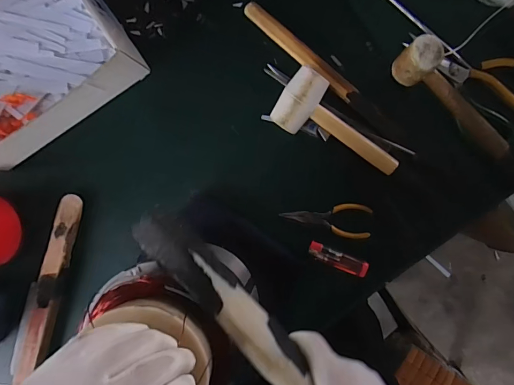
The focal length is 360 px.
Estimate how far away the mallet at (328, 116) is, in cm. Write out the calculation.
Opposite edges: (267, 64), (397, 166)
Real size ≈ 21.1 cm
Size in pixels = sqrt((397 - 267)^2 + (166 - 64)^2) = 165 px
Depth = focal length * real size / size in pixels = 360 * 21.1 / 165 = 46.0 cm
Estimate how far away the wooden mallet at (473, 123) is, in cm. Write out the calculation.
Opposite edges: (405, 48), (510, 153)
Real size ≈ 18.6 cm
Size in pixels = sqrt((510 - 405)^2 + (153 - 48)^2) = 148 px
Depth = focal length * real size / size in pixels = 360 * 18.6 / 148 = 45.2 cm
